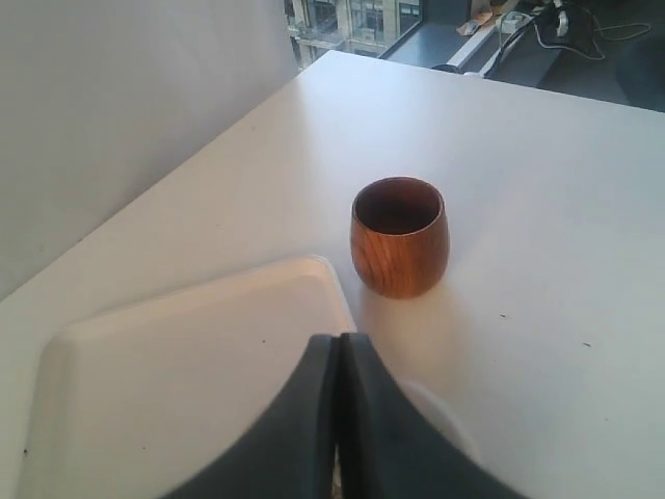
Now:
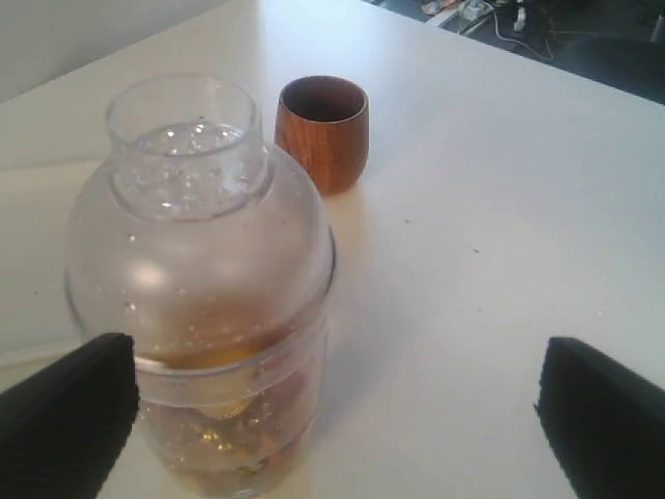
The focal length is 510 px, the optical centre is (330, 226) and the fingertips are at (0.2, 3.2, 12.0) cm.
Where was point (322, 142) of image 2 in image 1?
[403, 254]
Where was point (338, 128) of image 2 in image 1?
[418, 237]
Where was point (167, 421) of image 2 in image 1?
out of view
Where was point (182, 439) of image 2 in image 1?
out of view
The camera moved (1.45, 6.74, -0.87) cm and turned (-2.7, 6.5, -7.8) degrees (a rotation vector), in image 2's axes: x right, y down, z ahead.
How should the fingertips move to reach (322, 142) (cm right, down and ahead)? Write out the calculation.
In image 1: (403, 254)
Lens distortion: small
Corrected for the turn = (403, 254) rotated by (2.7, -6.5, 7.8) degrees = (342, 235)
Shift in y = 235 − 142 = 93 px
Pixels from centre = 235 − 226 = 9 px
Depth = (focal length × move down − pixels from centre × move ahead) / shift = (510 × 6.74 − 9 × (-0.87)) / 93 = (3437.4 − (-7.83)) / 93 = 3445.23 / 93 = 37.0 cm
Right of the camera = (x − centre x) × depth / focal length = (322 − 330) × 37.0 / 510 = -0.6 cm
Down from the camera = (y − centre y) × depth / focal length = (142 − 226) × 37.0 / 510 = -6.1 cm
From the fingertips = (right, down, depth) − fingertips = (-0.6, -6.1, 37.0) − (0.2, 3.2, 12.0) = (-0.8, -9.3, 25.0) cm
Is that point where the fingertips would close? no
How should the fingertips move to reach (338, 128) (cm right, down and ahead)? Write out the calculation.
In image 1: (418, 237)
Lens distortion: small
Corrected for the turn = (418, 237) rotated by (2.7, -6.5, 7.8) degrees = (359, 221)
Shift in y = 221 − 128 = 93 px
Pixels from centre = 221 − 226 = -5 px
Depth = (focal length × move down − pixels from centre × move ahead) / shift = (510 × 6.74 − (-5) × (-0.87)) / 93 = (3437.4 − 4.35) / 93 = 3433.05 / 93 = 36.9 cm
Right of the camera = (x − centre x) × depth / focal length = (338 − 330) × 36.9 / 510 = 0.6 cm
Down from the camera = (y − centre y) × depth / focal length = (128 − 226) × 36.9 / 510 = -7.1 cm
From the fingertips = (right, down, depth) − fingertips = (0.6, -7.1, 36.9) − (0.2, 3.2, 12.0) = (0.4, -10.3, 24.9) cm
Is that point where the fingertips would close? no
